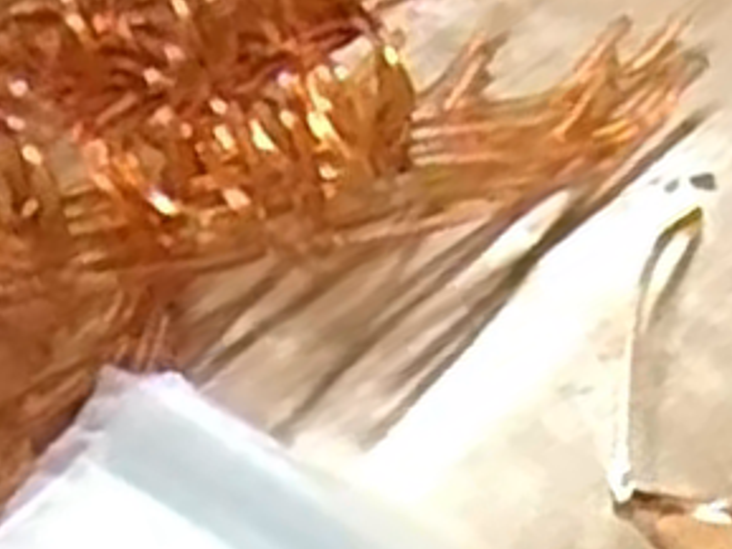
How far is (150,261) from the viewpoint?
0.622 meters

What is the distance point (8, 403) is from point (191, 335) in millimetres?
69

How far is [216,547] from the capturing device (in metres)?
0.527

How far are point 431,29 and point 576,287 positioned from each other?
141 mm

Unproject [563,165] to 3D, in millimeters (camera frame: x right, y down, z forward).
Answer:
(73, -40, 687)

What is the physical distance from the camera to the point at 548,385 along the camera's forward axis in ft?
2.098

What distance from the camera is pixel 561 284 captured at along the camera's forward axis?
672 millimetres

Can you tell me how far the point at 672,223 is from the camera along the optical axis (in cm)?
67.8

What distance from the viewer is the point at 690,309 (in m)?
0.668

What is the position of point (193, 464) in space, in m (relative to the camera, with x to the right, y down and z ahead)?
(-0.049, 0.054, 0.535)

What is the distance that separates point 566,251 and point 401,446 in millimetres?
108

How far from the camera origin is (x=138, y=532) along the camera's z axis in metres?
0.531

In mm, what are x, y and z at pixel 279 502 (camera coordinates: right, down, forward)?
(-24, 65, 530)

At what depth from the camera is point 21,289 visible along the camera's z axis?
1.965 ft

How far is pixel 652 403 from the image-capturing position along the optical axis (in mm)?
637
